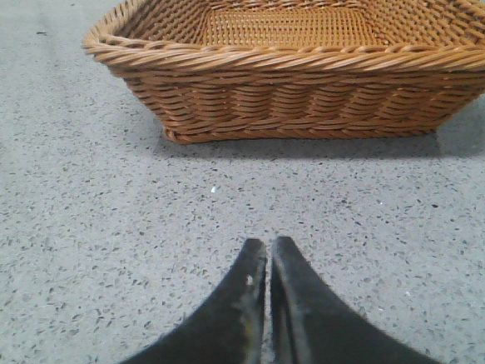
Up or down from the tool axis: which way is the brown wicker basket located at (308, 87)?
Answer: Shift up.
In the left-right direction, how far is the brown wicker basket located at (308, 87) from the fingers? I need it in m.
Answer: I'd say 0.024 m right.
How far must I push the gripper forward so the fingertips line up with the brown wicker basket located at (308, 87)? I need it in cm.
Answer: About 11.9 cm.
